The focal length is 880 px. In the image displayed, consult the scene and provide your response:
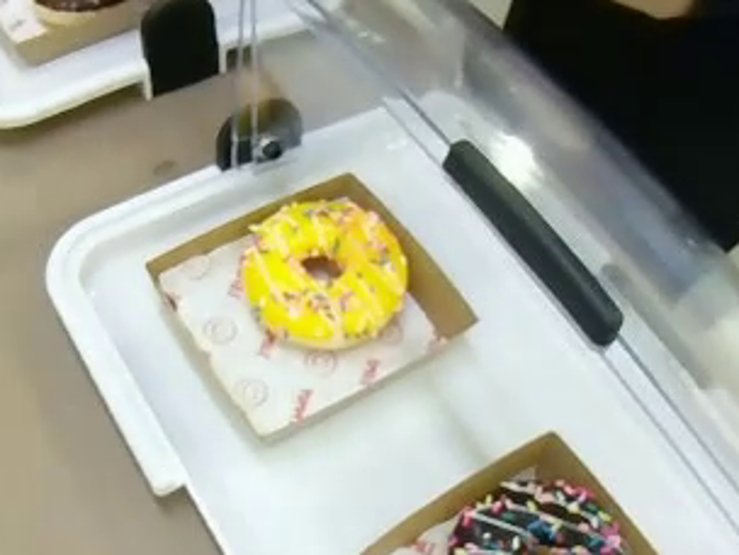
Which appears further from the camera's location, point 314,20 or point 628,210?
point 314,20

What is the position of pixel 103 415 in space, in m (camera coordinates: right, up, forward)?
(-0.145, -0.073, 0.461)

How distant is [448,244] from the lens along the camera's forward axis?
1.810ft

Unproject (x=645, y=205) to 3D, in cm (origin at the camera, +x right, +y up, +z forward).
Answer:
(12.3, 3.4, 38.0)

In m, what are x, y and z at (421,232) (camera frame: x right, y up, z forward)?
(0.033, 0.029, 0.555)

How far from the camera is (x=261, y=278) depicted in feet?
1.591

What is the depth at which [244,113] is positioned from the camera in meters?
0.509

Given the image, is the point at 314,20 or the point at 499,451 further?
the point at 499,451

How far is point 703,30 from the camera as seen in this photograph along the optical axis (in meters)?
0.572

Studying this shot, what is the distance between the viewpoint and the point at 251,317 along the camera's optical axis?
0.499m

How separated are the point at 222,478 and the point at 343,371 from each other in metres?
0.091

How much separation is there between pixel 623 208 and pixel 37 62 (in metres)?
0.447

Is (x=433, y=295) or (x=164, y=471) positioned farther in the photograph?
(x=433, y=295)

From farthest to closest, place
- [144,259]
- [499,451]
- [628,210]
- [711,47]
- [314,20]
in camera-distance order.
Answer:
[711,47] → [144,259] → [499,451] → [314,20] → [628,210]

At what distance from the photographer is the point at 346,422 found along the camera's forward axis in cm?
47.1

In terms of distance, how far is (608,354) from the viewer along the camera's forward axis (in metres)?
0.299

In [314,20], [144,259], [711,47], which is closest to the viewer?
[314,20]

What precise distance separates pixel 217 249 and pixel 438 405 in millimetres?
157

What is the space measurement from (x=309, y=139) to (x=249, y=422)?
0.644 feet

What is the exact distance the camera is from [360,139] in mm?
577

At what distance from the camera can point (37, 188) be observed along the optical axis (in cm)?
55.3

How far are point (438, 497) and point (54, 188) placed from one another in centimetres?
32.4

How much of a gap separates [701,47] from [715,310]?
12.39 inches
